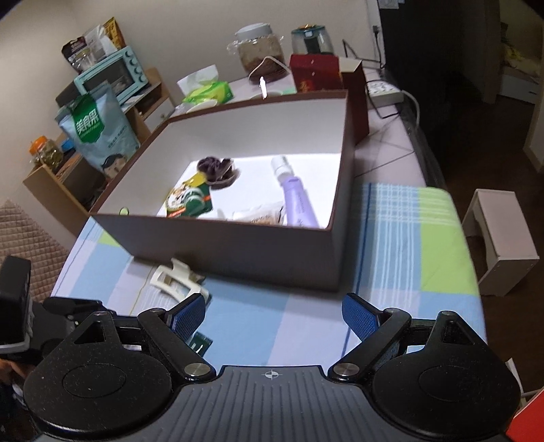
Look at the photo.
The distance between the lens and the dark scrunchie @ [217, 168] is 0.41 m.
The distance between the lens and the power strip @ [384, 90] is 0.46 m.
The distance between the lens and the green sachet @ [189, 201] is 0.39 m.
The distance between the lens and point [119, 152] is 0.46 m.
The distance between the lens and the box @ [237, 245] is 0.24 m.
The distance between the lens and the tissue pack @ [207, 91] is 0.66 m.
